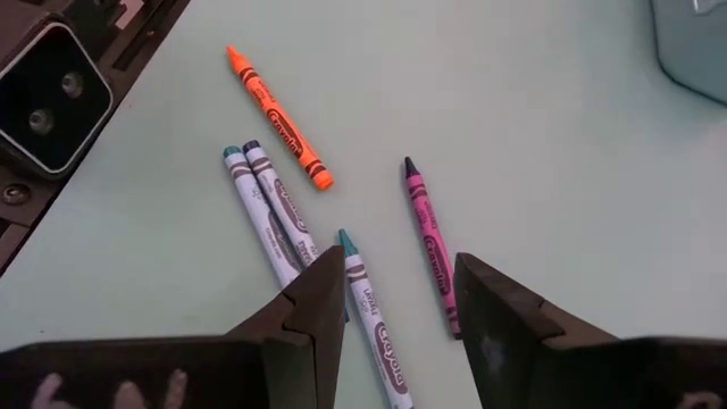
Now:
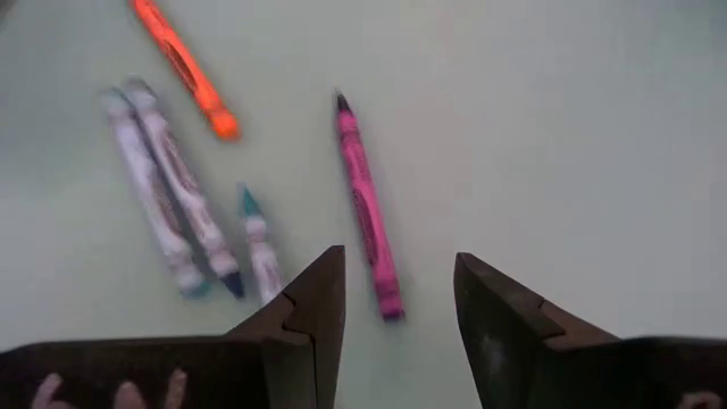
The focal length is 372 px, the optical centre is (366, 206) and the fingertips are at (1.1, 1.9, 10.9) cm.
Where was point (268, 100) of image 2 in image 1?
[353, 161]
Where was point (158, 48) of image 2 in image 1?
[263, 115]
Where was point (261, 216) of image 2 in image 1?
[358, 254]
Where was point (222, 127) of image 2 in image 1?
[320, 180]
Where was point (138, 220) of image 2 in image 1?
[255, 254]
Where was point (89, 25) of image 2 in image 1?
[206, 94]
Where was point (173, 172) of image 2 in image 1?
[286, 213]
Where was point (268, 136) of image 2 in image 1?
[355, 190]
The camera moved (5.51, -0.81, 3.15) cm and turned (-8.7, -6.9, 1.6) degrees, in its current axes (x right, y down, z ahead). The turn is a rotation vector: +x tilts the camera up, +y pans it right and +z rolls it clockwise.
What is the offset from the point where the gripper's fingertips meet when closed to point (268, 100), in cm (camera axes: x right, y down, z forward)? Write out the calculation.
Same point in image 1: (353, 161)
Lens distortion: small
With the camera's turn undone = (353, 161) rotated by (8.7, 6.9, -1.6) degrees = (396, 102)
Disparity in x = 396 − 268 = 128 px
Pixels from centre = 396 − 366 = 30 px
Depth = (focal length × move right − pixels from centre × move ahead) ÷ disparity = (372 × 5.51 − 30 × 3.15) ÷ 128 = (2049.72 − 94.5) ÷ 128 = 1955.22 ÷ 128 = 15.3 cm
Right of the camera = (x − centre x) × depth ÷ focal length = (268 − 366) × 15.3 ÷ 372 = -4.0 cm
Down from the camera = (y − centre y) × depth ÷ focal length = (100 − 206) × 15.3 ÷ 372 = -4.4 cm
Offset = (right, down, depth) − fingertips = (-4.0, -4.4, 15.3) − (1.1, 1.9, 10.9) = (-5.1, -6.3, 4.4) cm
Between the fingers? no
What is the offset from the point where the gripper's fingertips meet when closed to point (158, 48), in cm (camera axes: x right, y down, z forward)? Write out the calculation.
Same point in image 1: (263, 115)
Lens distortion: small
With the camera's turn undone = (263, 115) rotated by (8.7, 6.9, -1.6) degrees = (303, 58)
Disparity in x = 303 − 158 = 145 px
Pixels from centre = 303 − 366 = -63 px
Depth = (focal length × move right − pixels from centre × move ahead) ÷ disparity = (372 × 5.51 − (-63) × 3.15) ÷ 145 = (2049.72 − (-198.45)) ÷ 145 = 2248.17 ÷ 145 = 15.5 cm
Right of the camera ≈ -8.8 cm
Down from the camera ≈ -6.7 cm
Offset = (right, down, depth) − fingertips = (-8.8, -6.7, 15.5) − (1.1, 1.9, 10.9) = (-9.9, -8.6, 4.6) cm
Between the fingers? no
